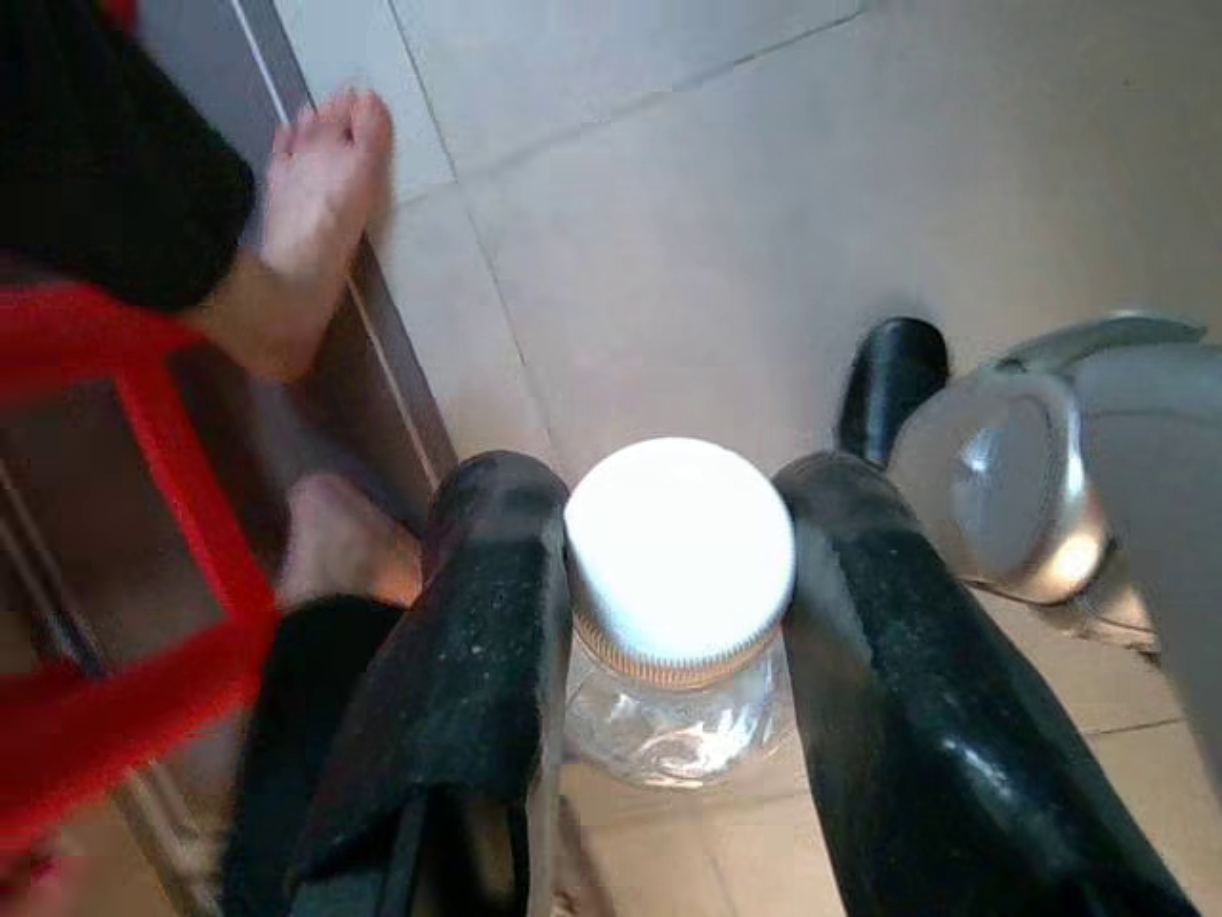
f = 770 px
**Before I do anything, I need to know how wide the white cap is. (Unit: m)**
0.024 meters.

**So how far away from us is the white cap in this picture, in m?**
0.085 meters.

